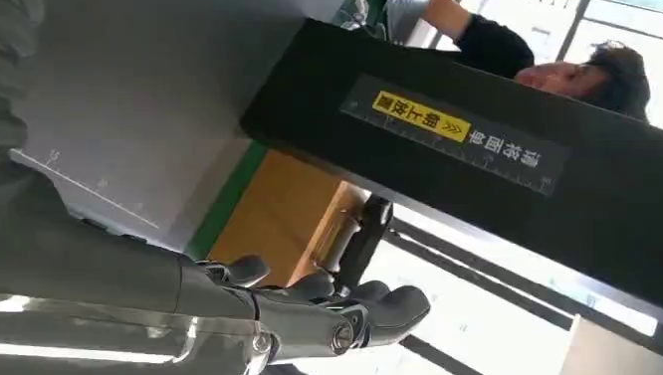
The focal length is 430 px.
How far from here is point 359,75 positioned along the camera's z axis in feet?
1.462

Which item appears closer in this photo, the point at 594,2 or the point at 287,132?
the point at 287,132

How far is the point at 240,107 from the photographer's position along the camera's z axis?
0.449m

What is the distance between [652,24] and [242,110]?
13.685 ft

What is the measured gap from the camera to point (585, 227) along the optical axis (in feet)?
1.164

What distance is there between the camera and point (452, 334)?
294.7 cm

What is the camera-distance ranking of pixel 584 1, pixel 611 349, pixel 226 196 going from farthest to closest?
pixel 584 1 → pixel 611 349 → pixel 226 196

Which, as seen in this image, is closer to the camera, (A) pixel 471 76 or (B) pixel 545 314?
(A) pixel 471 76

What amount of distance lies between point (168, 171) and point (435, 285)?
2.934 m

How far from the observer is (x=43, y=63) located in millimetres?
245

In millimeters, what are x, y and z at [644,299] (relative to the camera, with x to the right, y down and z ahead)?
(235, 84, 331)

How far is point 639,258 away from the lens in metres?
0.340

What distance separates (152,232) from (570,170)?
38.0 cm

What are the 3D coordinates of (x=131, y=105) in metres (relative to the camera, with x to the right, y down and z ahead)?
(-0.151, -0.062, 0.317)

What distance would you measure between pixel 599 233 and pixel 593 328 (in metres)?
2.546

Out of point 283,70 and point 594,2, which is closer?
point 283,70

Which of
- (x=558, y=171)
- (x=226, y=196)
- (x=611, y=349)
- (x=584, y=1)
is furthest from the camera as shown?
(x=584, y=1)

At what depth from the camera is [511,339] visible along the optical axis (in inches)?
112.34

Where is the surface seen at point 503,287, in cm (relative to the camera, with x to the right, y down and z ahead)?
(114.3, 67.0, 292.7)

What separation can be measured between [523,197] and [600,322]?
9.312 ft

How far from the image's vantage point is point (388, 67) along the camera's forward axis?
1.450 ft

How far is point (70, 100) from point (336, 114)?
9.47 inches

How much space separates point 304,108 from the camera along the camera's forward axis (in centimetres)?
44.4
